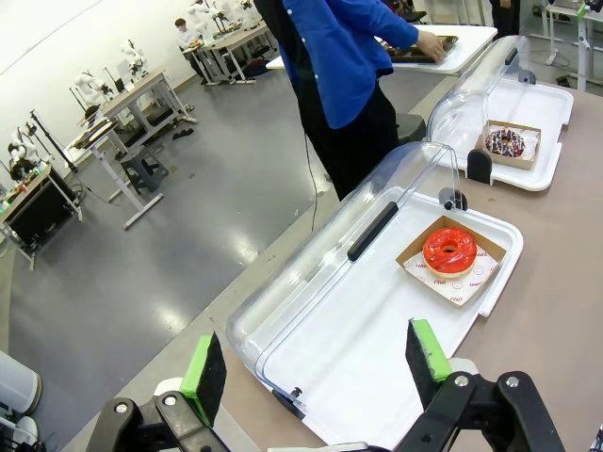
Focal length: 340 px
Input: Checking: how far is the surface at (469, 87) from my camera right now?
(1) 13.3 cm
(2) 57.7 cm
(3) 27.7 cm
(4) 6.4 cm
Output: 2
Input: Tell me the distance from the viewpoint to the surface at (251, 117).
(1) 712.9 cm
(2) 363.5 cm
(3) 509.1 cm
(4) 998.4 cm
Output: 2
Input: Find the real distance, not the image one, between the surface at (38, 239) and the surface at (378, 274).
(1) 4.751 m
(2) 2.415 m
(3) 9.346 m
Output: 1
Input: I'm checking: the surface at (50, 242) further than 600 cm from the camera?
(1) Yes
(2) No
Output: 2
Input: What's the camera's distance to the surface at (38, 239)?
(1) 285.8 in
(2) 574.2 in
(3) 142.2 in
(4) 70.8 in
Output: 3
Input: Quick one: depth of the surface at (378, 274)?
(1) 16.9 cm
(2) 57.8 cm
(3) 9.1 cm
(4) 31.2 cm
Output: 2
